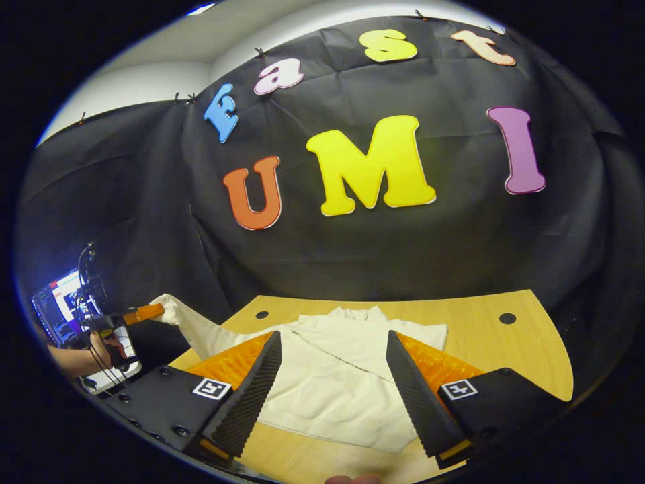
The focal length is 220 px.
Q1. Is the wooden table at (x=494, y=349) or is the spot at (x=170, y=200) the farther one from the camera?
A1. The spot at (x=170, y=200).

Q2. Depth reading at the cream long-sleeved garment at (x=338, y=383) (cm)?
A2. 38.1 cm.

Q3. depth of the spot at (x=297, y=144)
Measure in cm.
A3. 68.5 cm.

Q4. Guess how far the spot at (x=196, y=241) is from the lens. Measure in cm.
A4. 100.0 cm.

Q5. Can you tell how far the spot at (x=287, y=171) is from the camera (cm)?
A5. 73.1 cm.

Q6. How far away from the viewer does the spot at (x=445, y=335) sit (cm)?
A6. 43.9 cm.

